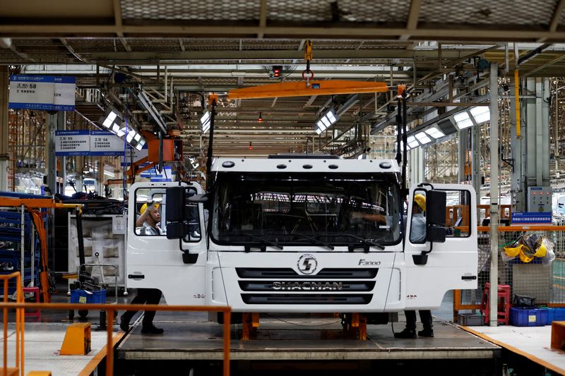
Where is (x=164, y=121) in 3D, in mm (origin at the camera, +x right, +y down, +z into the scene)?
(-3374, -1894, 18641)

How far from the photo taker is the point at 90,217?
14938 mm

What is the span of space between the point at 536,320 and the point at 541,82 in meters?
7.79

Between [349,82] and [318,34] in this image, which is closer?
[318,34]

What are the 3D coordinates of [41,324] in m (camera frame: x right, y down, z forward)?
(-3.88, 2.19, 10.52)

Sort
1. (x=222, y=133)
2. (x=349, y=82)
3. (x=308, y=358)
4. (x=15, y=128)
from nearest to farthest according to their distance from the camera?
1. (x=308, y=358)
2. (x=349, y=82)
3. (x=222, y=133)
4. (x=15, y=128)

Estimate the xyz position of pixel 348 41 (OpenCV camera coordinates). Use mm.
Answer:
(1157, -2562, 11453)

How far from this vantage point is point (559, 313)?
10.9 meters

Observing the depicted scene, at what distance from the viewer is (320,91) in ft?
29.3

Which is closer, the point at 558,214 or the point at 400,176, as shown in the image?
the point at 400,176

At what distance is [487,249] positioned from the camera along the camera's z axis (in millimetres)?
10930

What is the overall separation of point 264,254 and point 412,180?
2095 cm

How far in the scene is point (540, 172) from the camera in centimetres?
1622

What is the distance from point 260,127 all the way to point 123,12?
1628 cm

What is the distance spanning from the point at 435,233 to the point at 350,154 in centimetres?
1457

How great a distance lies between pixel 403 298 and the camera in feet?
25.9

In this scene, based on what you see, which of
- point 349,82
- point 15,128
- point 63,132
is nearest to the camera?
point 349,82

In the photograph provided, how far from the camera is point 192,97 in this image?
19906 millimetres

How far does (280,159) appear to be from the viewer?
8.16 metres

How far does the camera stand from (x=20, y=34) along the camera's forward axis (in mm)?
5598

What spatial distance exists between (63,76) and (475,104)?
852 cm

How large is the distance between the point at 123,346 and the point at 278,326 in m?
2.40

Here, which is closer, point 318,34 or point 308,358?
point 318,34
